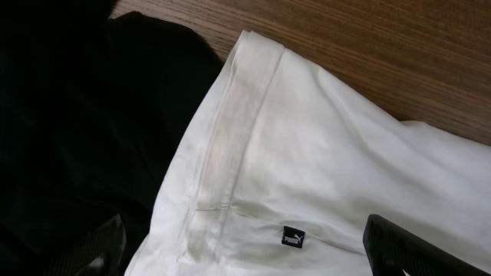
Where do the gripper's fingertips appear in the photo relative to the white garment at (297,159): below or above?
below
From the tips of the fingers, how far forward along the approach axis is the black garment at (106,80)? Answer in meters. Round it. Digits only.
0.09
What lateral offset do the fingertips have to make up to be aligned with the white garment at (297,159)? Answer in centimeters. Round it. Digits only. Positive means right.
+4
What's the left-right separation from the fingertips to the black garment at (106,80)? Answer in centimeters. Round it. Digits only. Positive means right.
-9
